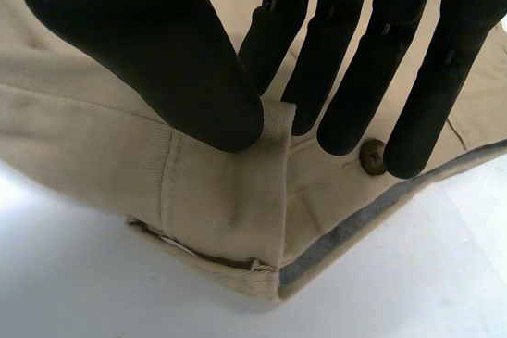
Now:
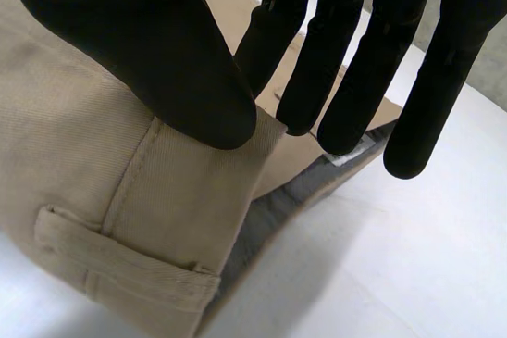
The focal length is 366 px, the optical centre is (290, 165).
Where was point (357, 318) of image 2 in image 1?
[455, 250]
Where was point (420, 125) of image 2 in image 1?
moved
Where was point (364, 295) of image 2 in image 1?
[466, 234]
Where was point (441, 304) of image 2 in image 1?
out of view
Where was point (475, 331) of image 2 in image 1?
out of view
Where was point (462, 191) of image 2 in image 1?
out of view
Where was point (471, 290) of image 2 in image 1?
out of view
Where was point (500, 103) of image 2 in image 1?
out of view
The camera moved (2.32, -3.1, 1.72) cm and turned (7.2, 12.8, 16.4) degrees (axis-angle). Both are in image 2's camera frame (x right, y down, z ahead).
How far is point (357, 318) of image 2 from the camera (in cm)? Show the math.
In image 1: (455, 250)
Lens distortion: small
Without the rotation = (455, 250) rotated by (-7.2, -12.8, -16.4) degrees = (391, 254)
Parallax in y = 254 - 318 = -64 px
Pixels from centre = 254 - 165 = 89 px
Depth = (focal length * move down - pixels from centre * move ahead) / parallax = (366 * (-3.1) - 89 * 1.72) / (-64) = (-1134.6 - 153.08) / (-64) = -1287.68 / (-64) = 20.1 cm
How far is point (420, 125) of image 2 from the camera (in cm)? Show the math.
In image 1: it moved, so can't triangulate
Depth: about 12.0 cm
